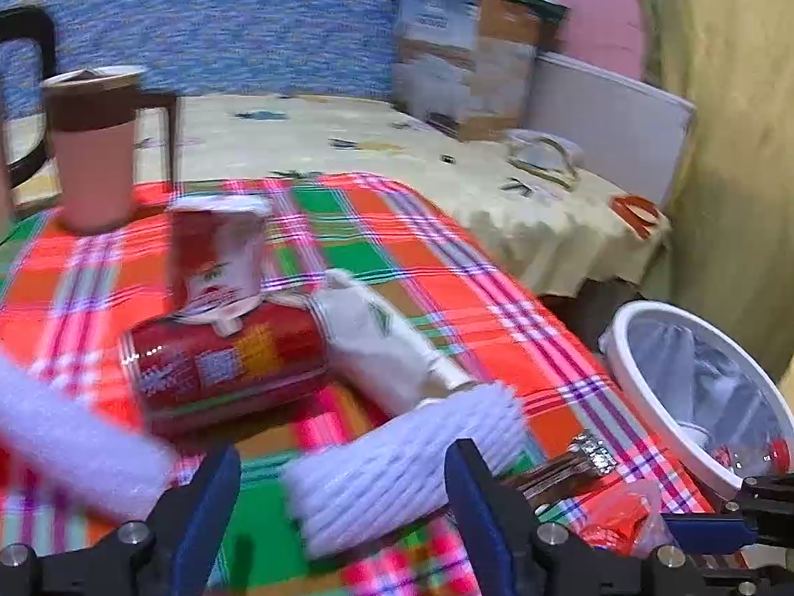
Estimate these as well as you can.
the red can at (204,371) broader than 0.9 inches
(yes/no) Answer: Yes
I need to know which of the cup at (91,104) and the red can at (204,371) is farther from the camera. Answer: cup
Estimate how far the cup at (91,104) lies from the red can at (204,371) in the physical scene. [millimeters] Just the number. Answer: 253
